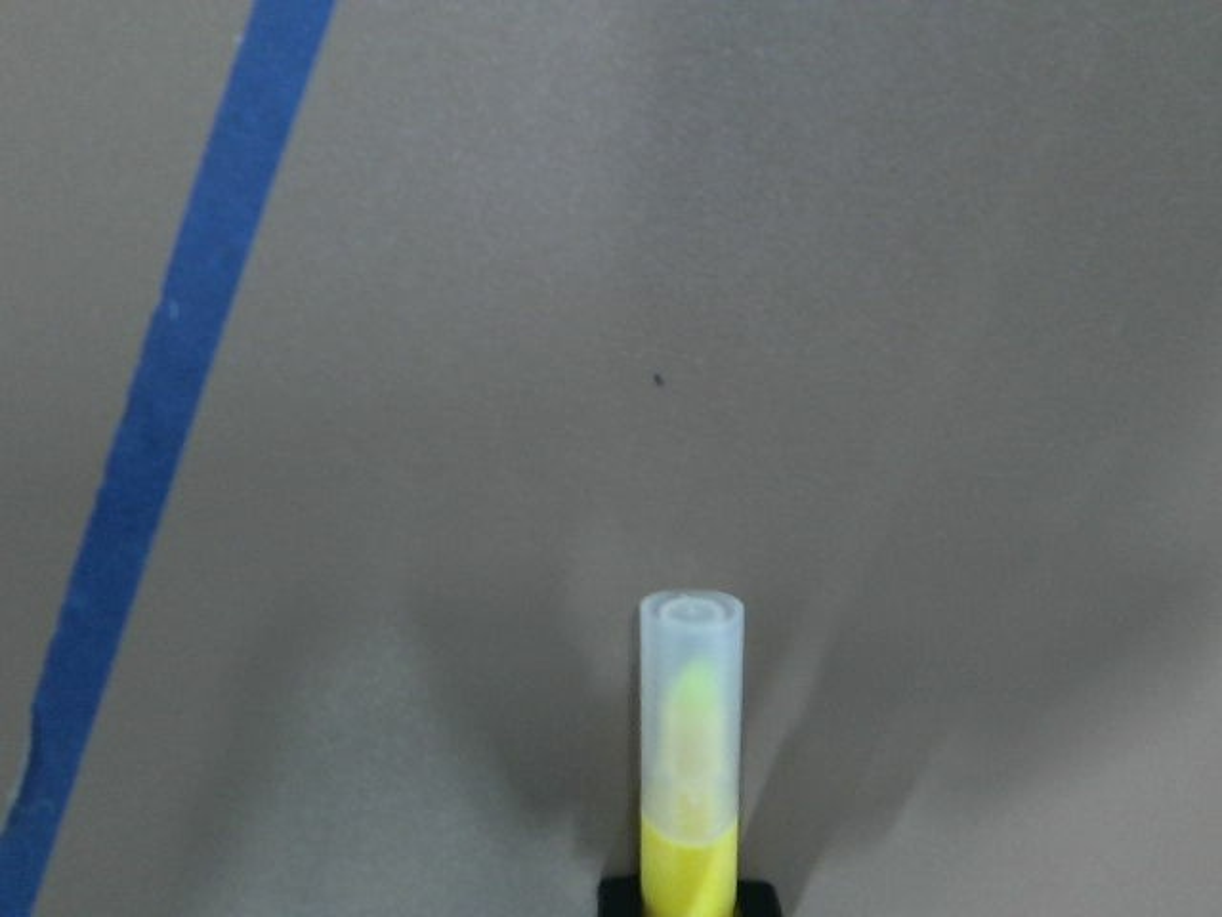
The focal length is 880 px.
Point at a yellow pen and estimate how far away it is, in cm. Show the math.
Position in the image: (690, 629)
Edge pixels: (642, 753), (737, 753)
Span in pixels = 737 − 642 = 95 px
Actual span ≈ 1.5 cm
Distance = focal length × actual span ÷ span in pixels = 880 × 1.5 ÷ 95 = 13.9 cm
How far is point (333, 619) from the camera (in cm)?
14.1
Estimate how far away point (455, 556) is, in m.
0.14
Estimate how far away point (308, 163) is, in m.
0.12
